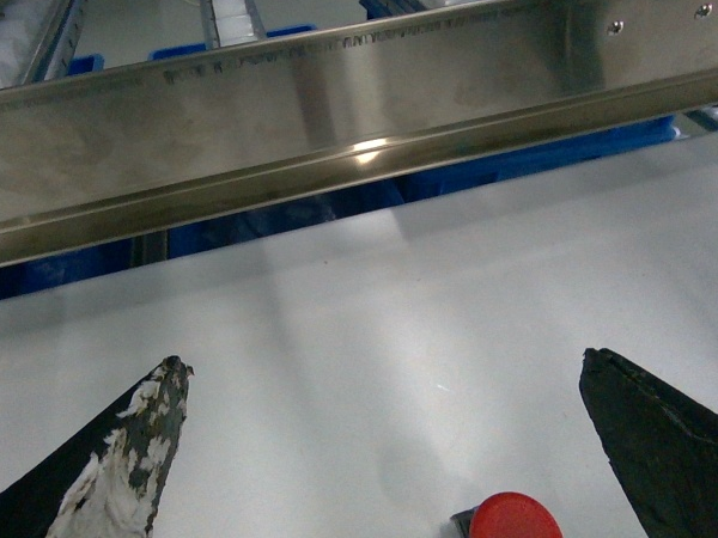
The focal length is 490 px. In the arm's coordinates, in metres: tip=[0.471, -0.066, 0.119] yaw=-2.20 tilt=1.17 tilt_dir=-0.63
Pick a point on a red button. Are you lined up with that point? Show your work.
Red button: pixel (515, 517)
Going straight down, the gripper lands at: (376, 521)
Gap right in the picture ≈ 0.055 m
Gap up in the picture ≈ -0.009 m
Picture right, in the arm's axes = (cos(yaw), sin(yaw)) = (cos(-2.20), sin(-2.20)) = (-0.589, -0.808)
Picture up, in the arm's axes = (-sin(yaw), cos(yaw)) = (0.808, -0.589)
Move = gap right × picture right + gap up × picture up = 0.055 × (-0.589, -0.808) + (-0.009) × (0.808, -0.589) = (-0.040, -0.039) m
Target = tip + move = (0.471, -0.066) + (-0.040, -0.039) = (0.431, -0.105) m
Length of the move = √((-0.040)² + (-0.039)²) = 0.056 m
Lined up (within 0.02 m)? 0.056 ≥ 0.02, so no
